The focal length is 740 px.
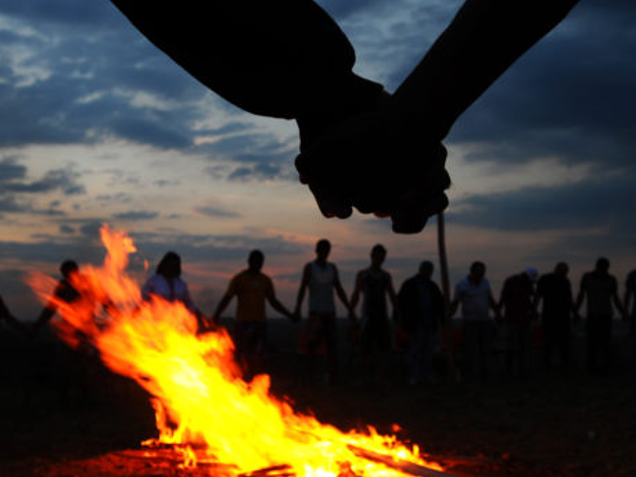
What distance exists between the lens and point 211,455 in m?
5.89

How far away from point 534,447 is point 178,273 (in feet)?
14.8

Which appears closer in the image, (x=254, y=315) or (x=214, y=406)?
(x=214, y=406)

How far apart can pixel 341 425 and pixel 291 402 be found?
1.22 m

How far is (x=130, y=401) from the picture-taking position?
10453mm

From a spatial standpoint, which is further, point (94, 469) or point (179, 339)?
point (179, 339)

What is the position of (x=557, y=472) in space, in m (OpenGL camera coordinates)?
(1.78, -1.74, -5.47)

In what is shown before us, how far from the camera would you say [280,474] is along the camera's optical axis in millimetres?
5191

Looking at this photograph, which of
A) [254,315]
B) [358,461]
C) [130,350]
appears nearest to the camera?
[358,461]

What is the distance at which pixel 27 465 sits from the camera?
5.87m

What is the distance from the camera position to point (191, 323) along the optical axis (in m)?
7.64

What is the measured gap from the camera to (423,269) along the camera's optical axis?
1101 centimetres

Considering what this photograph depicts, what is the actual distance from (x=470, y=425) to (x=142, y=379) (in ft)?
11.1

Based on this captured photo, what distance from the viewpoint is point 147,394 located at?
35.7 ft

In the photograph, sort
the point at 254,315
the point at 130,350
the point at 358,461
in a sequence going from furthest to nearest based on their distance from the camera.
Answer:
the point at 254,315 → the point at 130,350 → the point at 358,461

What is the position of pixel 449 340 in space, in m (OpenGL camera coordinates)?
(2.00, -1.55, -11.18)

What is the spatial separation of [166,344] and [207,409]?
84 centimetres

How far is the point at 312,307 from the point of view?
10068 mm

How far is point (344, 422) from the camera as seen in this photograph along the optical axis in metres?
7.88

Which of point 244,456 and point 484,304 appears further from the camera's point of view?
point 484,304

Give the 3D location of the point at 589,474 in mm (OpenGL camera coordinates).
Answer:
(2000, -1740, -5407)

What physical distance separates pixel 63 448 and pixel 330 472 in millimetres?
2792

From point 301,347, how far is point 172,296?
2.73 m
